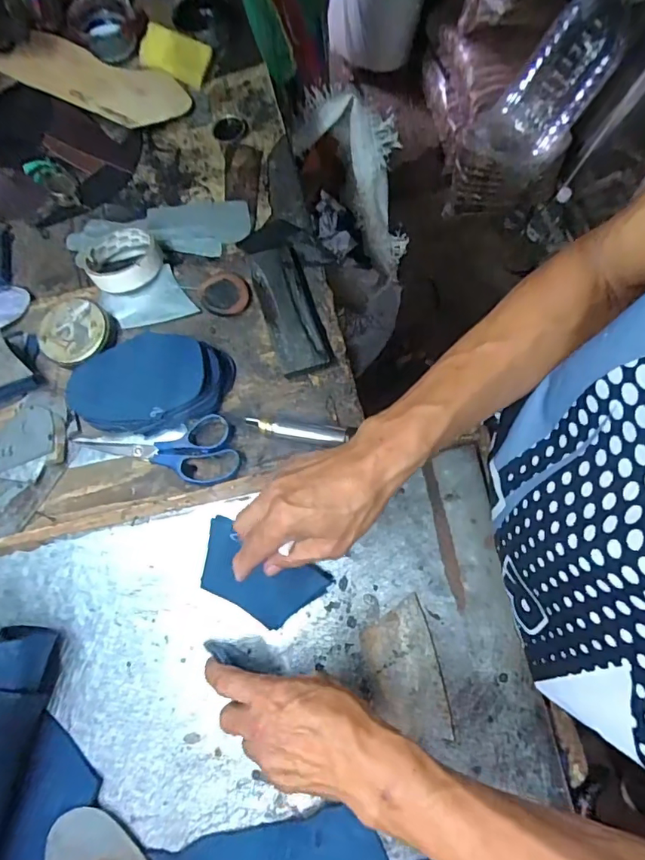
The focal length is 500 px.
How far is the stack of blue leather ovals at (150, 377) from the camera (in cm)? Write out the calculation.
Endpoints: (71, 412), (232, 359)
Real size ≈ 17.6 cm
Size in the image = sqrt((232 - 71)^2 + (412 - 359)^2) = 169 px
Depth = focal length * real size / size in the image = 500 * 17.6 / 169 = 52.1 cm
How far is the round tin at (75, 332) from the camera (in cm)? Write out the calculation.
Endpoints: (40, 351), (106, 311)
Real size ≈ 8.4 cm
Size in the image = sqrt((106 - 40)^2 + (351 - 311)^2) = 77 px
Depth = focal length * real size / size in the image = 500 * 8.4 / 77 = 54.5 cm
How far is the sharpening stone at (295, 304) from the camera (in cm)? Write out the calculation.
Endpoints: (267, 250), (311, 373)
Real size ≈ 14.4 cm
Size in the image = sqrt((311 - 267)^2 + (373 - 250)^2) = 131 px
Depth = focal length * real size / size in the image = 500 * 14.4 / 131 = 55.0 cm
